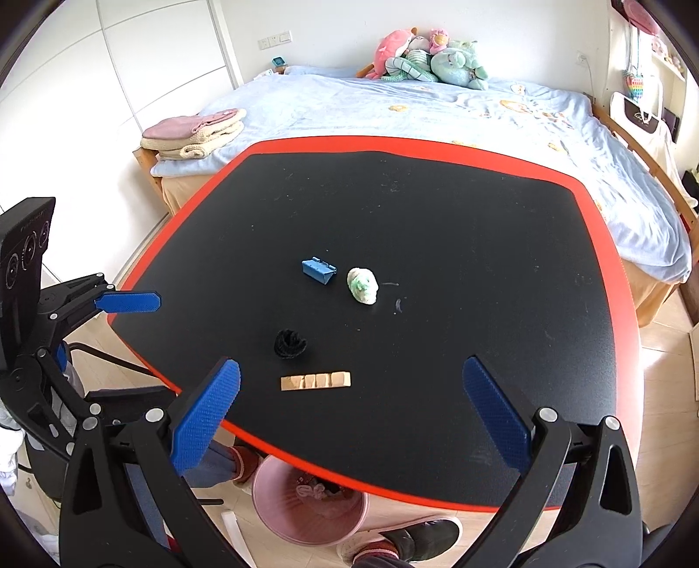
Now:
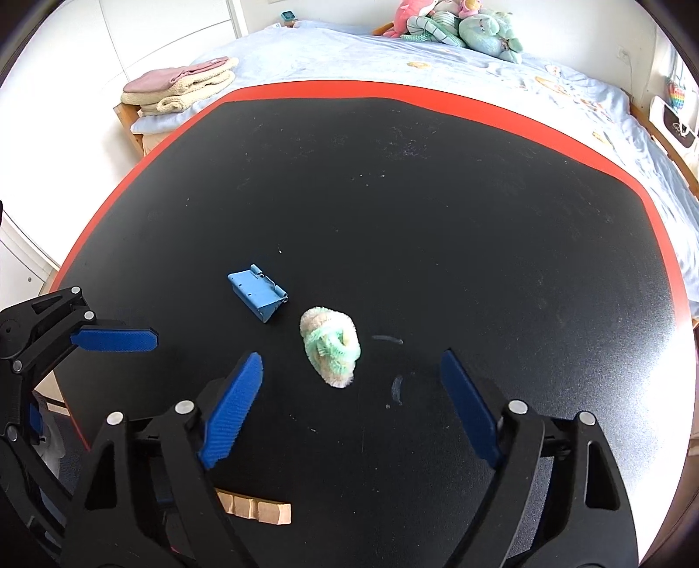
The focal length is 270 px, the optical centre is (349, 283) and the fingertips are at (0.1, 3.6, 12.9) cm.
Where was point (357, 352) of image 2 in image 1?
[376, 287]
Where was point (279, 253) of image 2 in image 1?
[326, 250]
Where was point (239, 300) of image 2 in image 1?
[307, 275]
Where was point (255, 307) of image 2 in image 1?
[320, 276]
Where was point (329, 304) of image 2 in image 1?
[361, 266]
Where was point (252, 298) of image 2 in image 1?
[318, 271]
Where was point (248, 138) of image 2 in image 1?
[285, 184]
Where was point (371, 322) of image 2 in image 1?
[383, 277]
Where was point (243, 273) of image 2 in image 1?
[309, 260]
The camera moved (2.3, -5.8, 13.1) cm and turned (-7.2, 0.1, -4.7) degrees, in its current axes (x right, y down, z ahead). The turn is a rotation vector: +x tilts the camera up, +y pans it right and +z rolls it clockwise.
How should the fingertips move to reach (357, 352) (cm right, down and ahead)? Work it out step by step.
In image 1: (376, 287)
Lens distortion: small
Without the rotation = (376, 287) rotated by (7.2, -0.1, 4.7) degrees = (377, 255)
Shift in y = 255 - 352 = -97 px
Pixels from centre = 255 - 283 = -28 px
Depth = (focal length * move down - pixels from centre * move ahead) / shift = (270 * (-5.8) - (-28) * 13.1) / (-97) = (-1566 - (-366.8)) / (-97) = -1199.2 / (-97) = 12.4 cm
Right of the camera = (x - centre x) * depth / focal length = (357 - 349) * 12.4 / 270 = 0.4 cm
Down from the camera = (y - centre y) * depth / focal length = (352 - 283) * 12.4 / 270 = 3.2 cm
From the fingertips = (right, down, depth) - fingertips = (0.4, 3.2, 12.4) - (0.1, 3.6, 12.9) = (0.3, -0.4, -0.5) cm
Between the fingers? yes
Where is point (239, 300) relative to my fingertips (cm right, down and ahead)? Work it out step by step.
In image 1: (307, 275)
Lens distortion: too large to triangulate
Depth ≈ 15.1 cm
Right of the camera ≈ -6.5 cm
Down from the camera ≈ 1.0 cm
From the fingertips = (right, down, depth) - fingertips = (-6.5, 1.0, 15.1) - (0.1, 3.6, 12.9) = (-6.6, -2.6, 2.2) cm
Between the fingers? no
